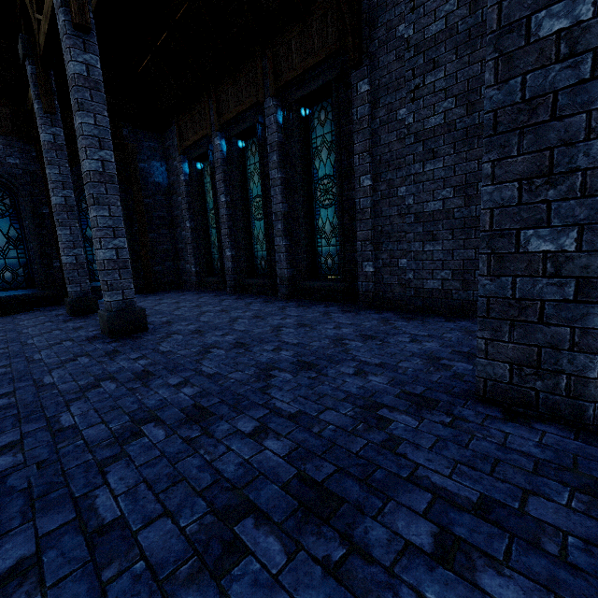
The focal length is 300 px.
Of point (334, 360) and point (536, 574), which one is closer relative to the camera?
point (536, 574)

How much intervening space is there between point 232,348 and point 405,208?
453 centimetres

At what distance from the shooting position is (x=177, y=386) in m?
3.50

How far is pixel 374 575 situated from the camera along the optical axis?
1.36 meters

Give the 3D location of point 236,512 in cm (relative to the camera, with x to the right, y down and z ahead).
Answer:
(-36, 124, 174)

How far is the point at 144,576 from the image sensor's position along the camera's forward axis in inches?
55.7

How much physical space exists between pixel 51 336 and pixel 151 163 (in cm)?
988

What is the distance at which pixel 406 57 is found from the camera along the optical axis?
5.81 metres

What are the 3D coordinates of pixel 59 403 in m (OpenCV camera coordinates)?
(-2.61, 1.14, 3.26)

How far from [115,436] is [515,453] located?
10.2ft

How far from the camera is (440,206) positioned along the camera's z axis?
5.80 m

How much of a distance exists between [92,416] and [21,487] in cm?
90

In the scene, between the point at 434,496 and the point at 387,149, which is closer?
the point at 434,496

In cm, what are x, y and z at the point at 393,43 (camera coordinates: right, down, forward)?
(188, -507, 594)

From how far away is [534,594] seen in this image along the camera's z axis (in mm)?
1246

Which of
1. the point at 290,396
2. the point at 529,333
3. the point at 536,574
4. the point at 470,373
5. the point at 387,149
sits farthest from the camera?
the point at 387,149

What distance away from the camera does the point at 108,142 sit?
5.68 m

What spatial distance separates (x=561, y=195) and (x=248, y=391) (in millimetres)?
3209

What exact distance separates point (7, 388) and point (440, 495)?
4.92m

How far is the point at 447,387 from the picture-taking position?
10.1ft

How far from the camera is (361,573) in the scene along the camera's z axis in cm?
137

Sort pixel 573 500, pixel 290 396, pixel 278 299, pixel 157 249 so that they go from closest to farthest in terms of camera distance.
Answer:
1. pixel 573 500
2. pixel 290 396
3. pixel 278 299
4. pixel 157 249

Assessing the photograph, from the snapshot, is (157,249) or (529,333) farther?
(157,249)
